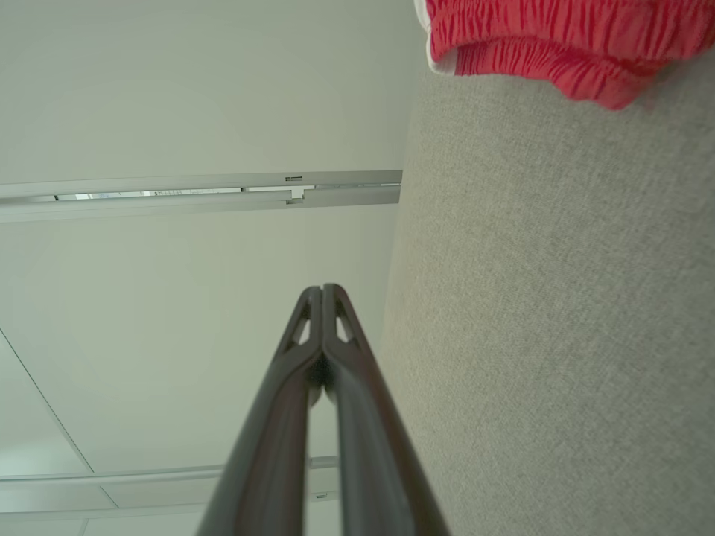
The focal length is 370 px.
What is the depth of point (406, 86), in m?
0.666
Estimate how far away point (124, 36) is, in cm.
59.7
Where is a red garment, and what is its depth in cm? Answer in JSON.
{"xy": [593, 45], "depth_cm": 10.5}
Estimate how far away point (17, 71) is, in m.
0.615
